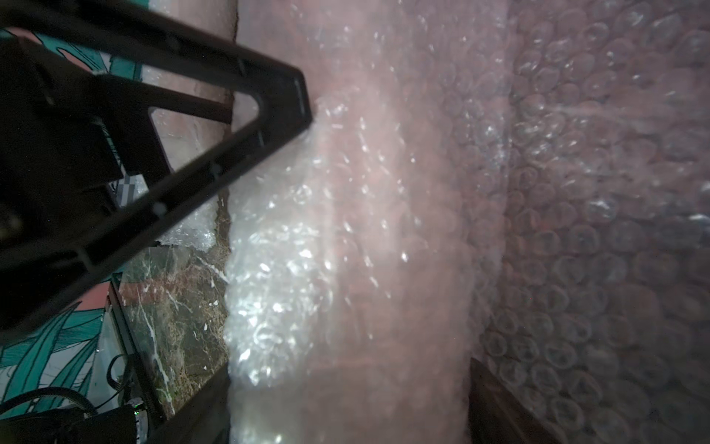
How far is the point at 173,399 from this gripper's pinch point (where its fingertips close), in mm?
302

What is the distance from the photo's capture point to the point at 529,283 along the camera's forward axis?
10.0cm

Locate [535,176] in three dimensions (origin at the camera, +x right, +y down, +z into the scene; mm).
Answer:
(75, -19, 101)

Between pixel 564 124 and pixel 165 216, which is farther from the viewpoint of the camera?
pixel 564 124

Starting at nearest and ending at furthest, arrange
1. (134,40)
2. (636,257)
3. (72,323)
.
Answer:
1. (134,40)
2. (636,257)
3. (72,323)

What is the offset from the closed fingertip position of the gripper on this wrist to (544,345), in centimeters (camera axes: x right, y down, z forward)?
(7.4, -0.8, 0.1)

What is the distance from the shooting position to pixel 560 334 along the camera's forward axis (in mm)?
93

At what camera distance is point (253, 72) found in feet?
0.215

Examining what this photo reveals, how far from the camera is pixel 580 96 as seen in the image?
9.5 cm

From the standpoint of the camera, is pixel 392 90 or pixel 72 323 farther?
pixel 72 323

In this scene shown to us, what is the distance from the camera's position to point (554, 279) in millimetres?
96

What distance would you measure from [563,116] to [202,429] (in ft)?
0.518

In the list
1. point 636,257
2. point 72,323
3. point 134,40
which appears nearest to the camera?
point 134,40

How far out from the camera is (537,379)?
3.79 inches

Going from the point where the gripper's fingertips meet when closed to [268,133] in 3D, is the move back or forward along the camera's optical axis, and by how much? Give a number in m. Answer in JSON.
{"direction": "back", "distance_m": 0.029}

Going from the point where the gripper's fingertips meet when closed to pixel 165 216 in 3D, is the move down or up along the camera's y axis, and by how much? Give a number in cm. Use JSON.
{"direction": "up", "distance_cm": 5.3}

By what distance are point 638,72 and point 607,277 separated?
0.221 feet

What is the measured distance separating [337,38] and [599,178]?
10.2cm

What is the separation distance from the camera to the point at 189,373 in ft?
0.862

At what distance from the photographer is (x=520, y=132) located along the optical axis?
0.105m

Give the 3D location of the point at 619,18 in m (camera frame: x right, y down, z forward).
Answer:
(0.098, -0.071, 0.090)

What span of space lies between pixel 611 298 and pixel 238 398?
128 mm

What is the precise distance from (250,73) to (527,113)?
10.7cm

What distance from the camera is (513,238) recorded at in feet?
0.342

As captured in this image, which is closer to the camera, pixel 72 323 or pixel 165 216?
pixel 165 216

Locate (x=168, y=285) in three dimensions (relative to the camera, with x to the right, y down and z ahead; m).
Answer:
(-0.235, 0.069, 0.318)
